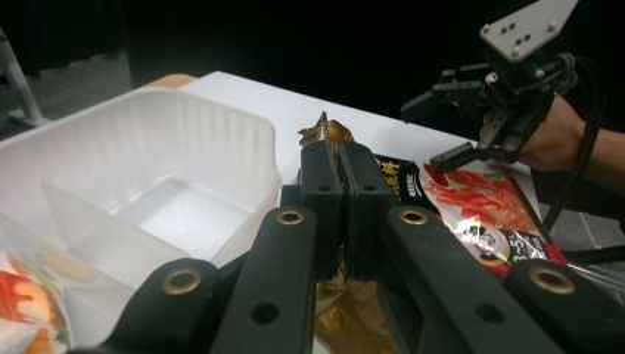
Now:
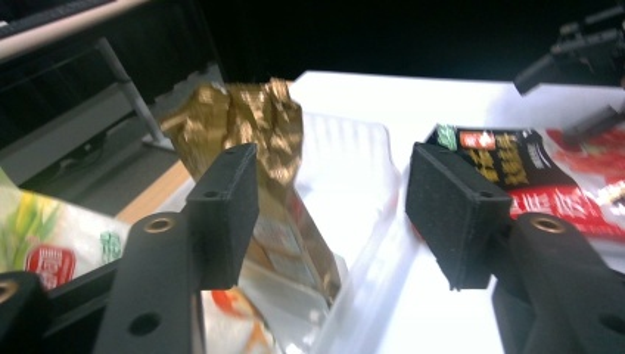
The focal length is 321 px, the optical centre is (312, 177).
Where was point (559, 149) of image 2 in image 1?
[430, 180]
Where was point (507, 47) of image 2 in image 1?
[408, 99]
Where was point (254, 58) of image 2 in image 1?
[171, 53]
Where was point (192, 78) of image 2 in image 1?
[95, 60]
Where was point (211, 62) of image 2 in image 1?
[122, 49]
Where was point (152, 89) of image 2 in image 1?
[40, 59]
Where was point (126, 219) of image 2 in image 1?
out of view
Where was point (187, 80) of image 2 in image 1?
[89, 61]
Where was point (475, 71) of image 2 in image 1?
[380, 114]
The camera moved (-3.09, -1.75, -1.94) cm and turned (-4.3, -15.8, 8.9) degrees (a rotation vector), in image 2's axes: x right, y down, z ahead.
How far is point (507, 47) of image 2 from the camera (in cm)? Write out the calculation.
Same point in image 1: (408, 99)
Lens distortion: small
Corrected for the turn = (408, 99) rotated by (4.3, 15.8, -8.9) degrees = (501, 37)
Shift in y = 37 - 47 = -10 px
Pixels from centre = 37 - 177 = -140 px
Depth = (focal length × move down - pixels from centre × move ahead) / shift = (321 × (-1.75) - (-140) × (-1.94)) / (-10) = (-561.75 - 271.6) / (-10) = -833.35 / (-10) = 83.3 cm
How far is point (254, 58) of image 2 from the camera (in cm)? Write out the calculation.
Same point in image 1: (171, 53)
Lens distortion: small
Corrected for the turn = (171, 53) rotated by (4.3, 15.8, -8.9) degrees = (247, 52)
Shift in x = 247 - 254 = -7 px, too small to triangulate
Estimated depth ≈ 135.4 cm
